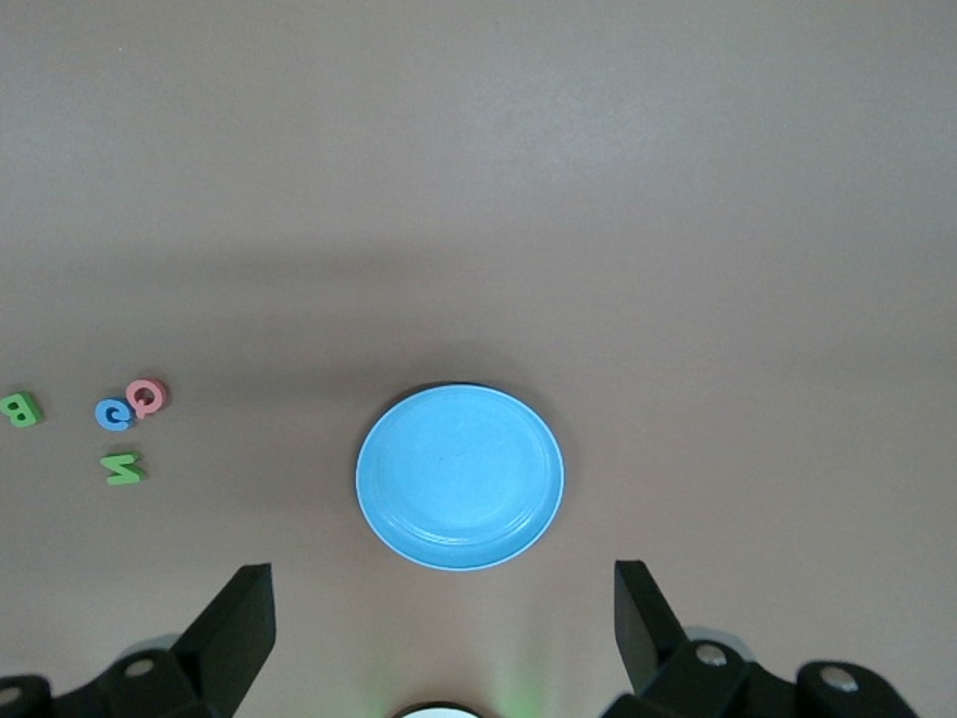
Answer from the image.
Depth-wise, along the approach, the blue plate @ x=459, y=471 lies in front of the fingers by 39.7 cm.
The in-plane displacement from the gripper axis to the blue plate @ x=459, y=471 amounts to 0.7 cm to the left and 9.5 cm down.
